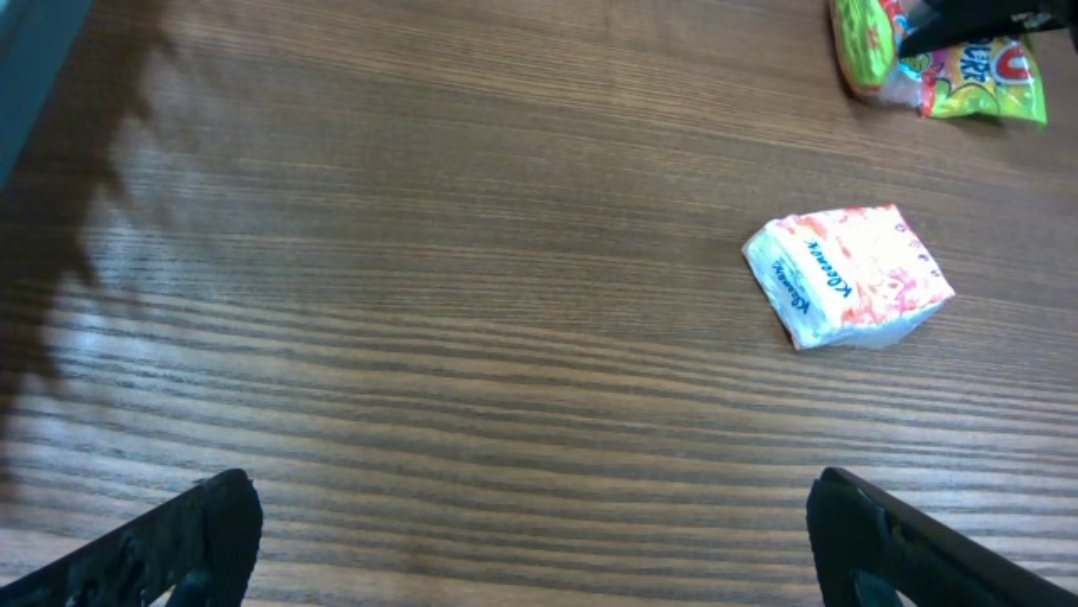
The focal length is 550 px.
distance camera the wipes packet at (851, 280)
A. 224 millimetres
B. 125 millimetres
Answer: A.
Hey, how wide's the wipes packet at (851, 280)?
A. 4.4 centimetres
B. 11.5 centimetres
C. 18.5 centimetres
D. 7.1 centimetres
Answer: D.
